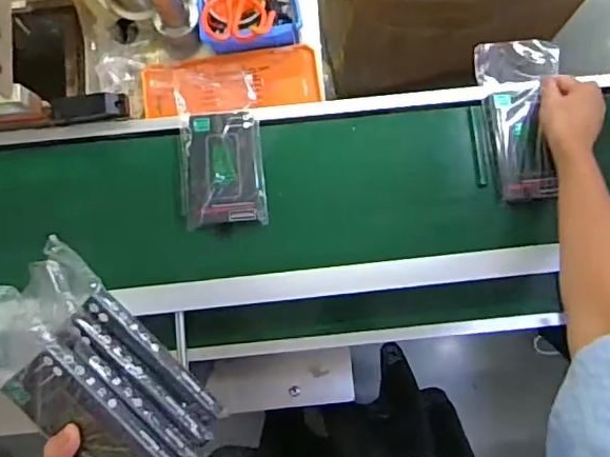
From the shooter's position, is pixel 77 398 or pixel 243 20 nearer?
pixel 77 398

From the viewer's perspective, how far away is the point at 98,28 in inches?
31.76

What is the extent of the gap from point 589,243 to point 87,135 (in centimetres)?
57.7

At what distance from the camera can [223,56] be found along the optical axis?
81.3 centimetres

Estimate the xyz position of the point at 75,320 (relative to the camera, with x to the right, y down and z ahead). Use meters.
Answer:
(-0.168, 0.067, 0.441)

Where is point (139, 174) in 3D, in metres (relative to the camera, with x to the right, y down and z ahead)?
(-0.214, -0.071, 0.772)

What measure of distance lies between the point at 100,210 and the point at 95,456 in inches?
15.10

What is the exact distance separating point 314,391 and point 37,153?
17.66 inches

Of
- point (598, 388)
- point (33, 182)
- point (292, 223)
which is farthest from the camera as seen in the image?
point (292, 223)

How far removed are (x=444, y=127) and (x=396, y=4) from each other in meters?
0.563

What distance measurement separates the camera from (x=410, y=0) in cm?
115.4

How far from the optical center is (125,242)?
78.3cm

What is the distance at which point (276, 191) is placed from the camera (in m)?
0.800

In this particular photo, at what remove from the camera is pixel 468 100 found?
700 mm

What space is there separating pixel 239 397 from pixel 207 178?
0.308m

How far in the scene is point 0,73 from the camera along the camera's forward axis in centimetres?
56.0

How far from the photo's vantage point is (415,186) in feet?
2.450

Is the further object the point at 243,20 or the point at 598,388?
the point at 243,20

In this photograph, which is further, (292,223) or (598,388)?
(292,223)

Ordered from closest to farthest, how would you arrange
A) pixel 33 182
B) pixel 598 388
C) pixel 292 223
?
pixel 598 388, pixel 33 182, pixel 292 223

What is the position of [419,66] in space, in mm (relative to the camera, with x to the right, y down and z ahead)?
(241, -340, 1220)

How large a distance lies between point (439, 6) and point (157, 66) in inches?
23.48

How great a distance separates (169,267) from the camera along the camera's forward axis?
0.808 m
